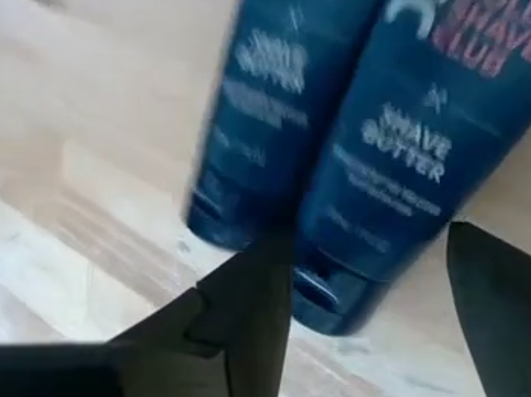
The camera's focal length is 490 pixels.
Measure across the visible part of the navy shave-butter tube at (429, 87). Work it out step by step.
Physical size ≈ 3.3 cm
Opposite edges: (370, 37), (506, 152)
Apparent size = sqrt((506 - 370)^2 + (152 - 37)^2) = 178 px
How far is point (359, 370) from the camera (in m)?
0.144
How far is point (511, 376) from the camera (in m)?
0.077
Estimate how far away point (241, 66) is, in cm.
9.9
